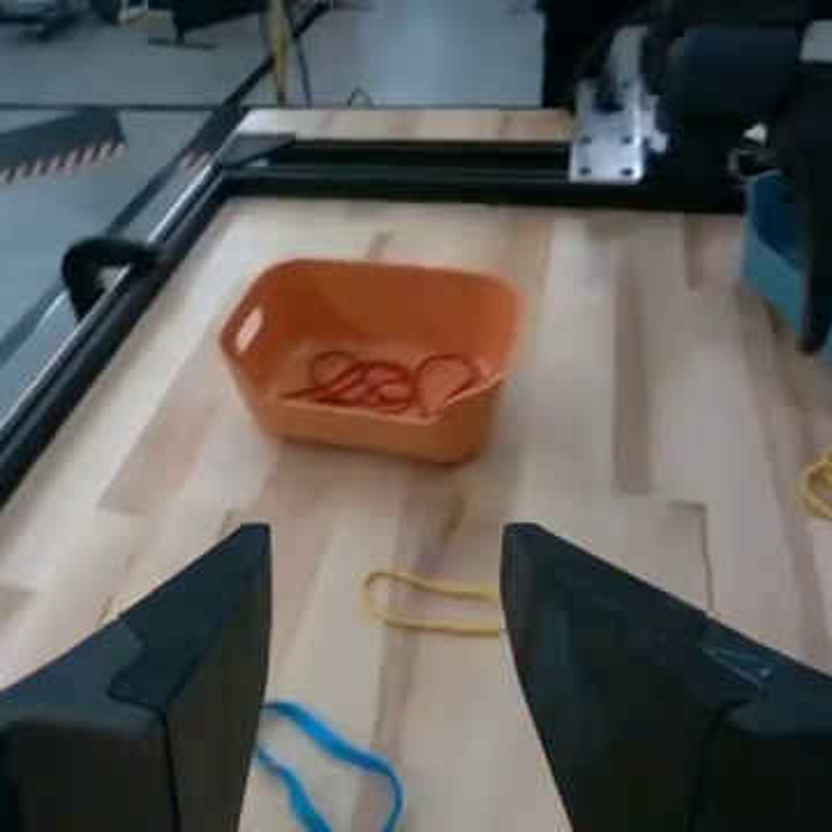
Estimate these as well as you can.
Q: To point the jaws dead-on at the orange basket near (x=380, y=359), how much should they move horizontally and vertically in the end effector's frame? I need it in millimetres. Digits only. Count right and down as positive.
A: 25, 64
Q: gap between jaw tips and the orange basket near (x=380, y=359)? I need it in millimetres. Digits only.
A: 354
